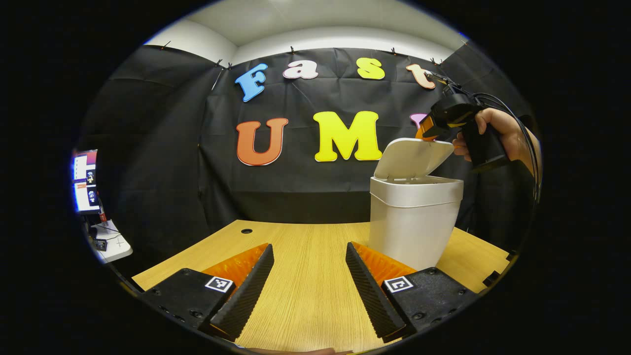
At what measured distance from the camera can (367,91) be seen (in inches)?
27.56

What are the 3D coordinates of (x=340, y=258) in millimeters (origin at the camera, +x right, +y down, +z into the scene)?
(81, 263, 415)

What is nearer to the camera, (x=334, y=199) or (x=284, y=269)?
(x=284, y=269)

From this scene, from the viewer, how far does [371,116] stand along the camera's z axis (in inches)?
27.55

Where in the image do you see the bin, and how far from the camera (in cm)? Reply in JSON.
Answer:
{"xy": [414, 217], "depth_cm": 23.2}

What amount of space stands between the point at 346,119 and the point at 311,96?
24.2cm

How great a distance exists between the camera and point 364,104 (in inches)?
27.81

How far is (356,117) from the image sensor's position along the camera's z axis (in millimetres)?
710

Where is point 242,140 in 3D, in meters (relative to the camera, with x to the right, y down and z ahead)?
(-0.375, -0.243, 0.750)

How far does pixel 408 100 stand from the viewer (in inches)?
26.03

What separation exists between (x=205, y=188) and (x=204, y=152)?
0.231 meters

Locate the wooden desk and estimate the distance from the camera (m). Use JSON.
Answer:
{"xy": [305, 275], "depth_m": 0.334}

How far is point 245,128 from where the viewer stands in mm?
749

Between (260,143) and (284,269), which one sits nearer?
(284,269)

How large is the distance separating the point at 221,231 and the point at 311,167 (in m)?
0.526

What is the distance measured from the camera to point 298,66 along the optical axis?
28.44 inches

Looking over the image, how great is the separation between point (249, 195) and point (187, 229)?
0.425 metres

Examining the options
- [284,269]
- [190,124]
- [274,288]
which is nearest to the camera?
[274,288]

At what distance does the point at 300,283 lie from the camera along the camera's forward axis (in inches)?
11.93
